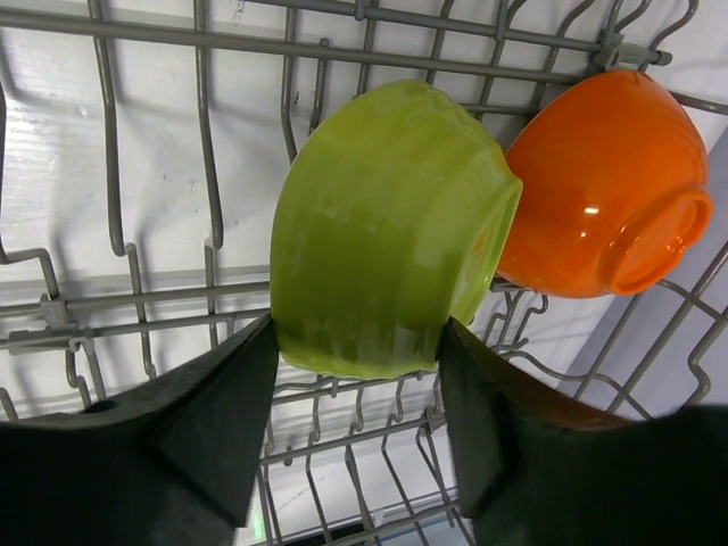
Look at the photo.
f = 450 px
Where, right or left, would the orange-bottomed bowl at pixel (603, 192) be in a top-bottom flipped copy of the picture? Right.
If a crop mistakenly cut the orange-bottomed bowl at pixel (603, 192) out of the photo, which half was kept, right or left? Left.
